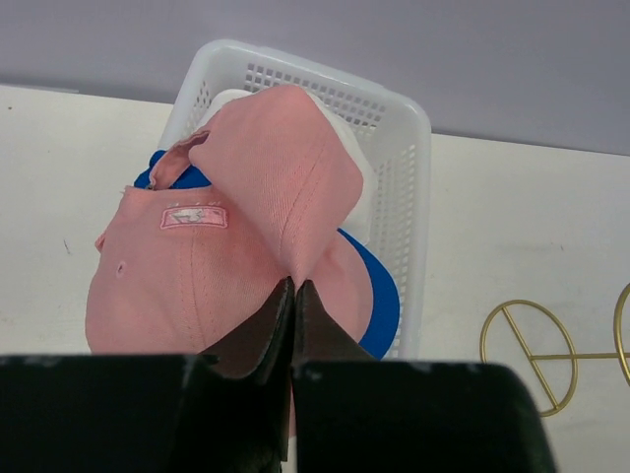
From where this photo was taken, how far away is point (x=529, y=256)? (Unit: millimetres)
approx. 546 millimetres

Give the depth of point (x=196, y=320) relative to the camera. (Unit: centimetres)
approx. 15.2 centimetres

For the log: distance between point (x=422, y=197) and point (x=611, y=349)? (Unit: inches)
approx. 15.0 inches

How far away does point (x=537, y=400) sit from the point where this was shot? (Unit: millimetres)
approx. 480 millimetres

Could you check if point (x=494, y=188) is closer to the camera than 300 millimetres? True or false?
false

